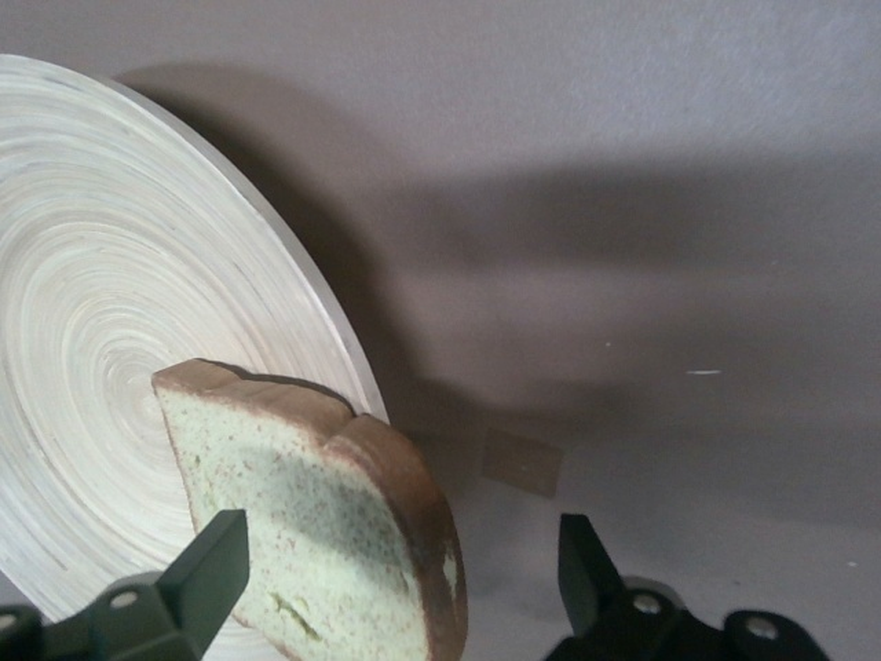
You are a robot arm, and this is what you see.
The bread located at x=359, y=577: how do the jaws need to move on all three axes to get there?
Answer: left 1.5cm, down 1.6cm, back 0.1cm
